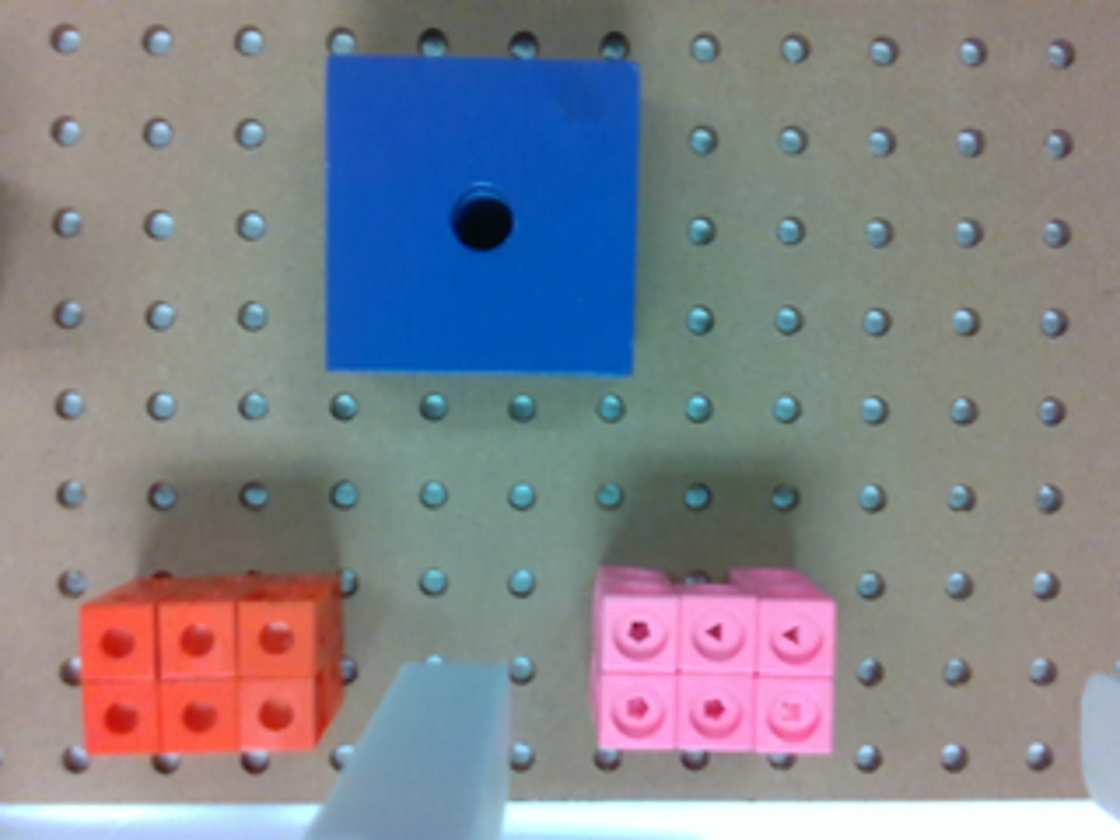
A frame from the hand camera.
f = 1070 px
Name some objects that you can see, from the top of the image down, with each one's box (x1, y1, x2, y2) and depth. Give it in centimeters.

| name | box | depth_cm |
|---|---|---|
| blue block | [326, 56, 640, 378] | 29.1 |
| pink cube block | [592, 570, 679, 672] | 27.9 |
| pink cube block | [732, 570, 836, 676] | 27.3 |
| orange cube block | [238, 574, 343, 679] | 27.4 |
| orange cube block | [158, 578, 242, 679] | 27.3 |
| orange cube block | [80, 581, 168, 679] | 27.0 |
| pink cube block | [679, 584, 760, 676] | 27.4 |
| orange cube block | [238, 668, 343, 752] | 27.4 |
| pink cube block | [595, 672, 679, 752] | 27.8 |
| pink cube block | [679, 676, 756, 752] | 28.0 |
| pink cube block | [756, 676, 833, 756] | 27.8 |
| orange cube block | [84, 679, 161, 756] | 27.4 |
| orange cube block | [161, 679, 242, 752] | 27.4 |

